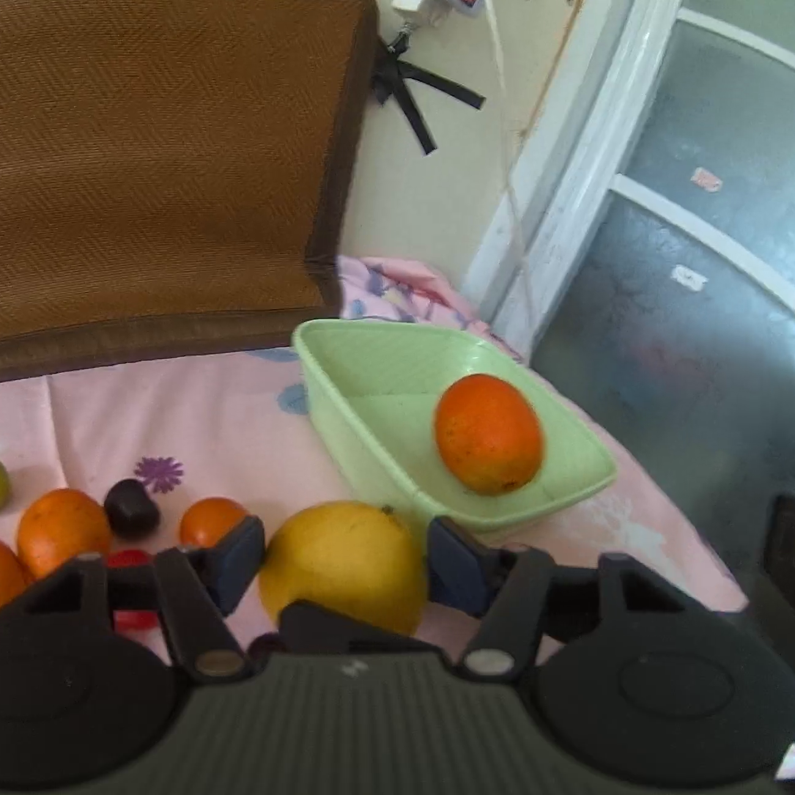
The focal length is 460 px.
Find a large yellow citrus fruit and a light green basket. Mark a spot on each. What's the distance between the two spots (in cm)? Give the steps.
Large yellow citrus fruit: at (348, 559), depth ≈ 13.0 cm
Light green basket: at (375, 379), depth ≈ 31.4 cm
Gap across the image ≈ 7.1 cm
Depth gap = 31.4 − 13.0 = 18.4 cm
Total distance = √(gap across the image² + depth gap²) = √(7.1² + 18.4²) = 19.7 cm
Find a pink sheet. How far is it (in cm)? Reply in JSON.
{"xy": [198, 426], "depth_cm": 24.3}
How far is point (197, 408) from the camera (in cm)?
25.6
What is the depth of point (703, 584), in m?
0.268
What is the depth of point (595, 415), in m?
0.507
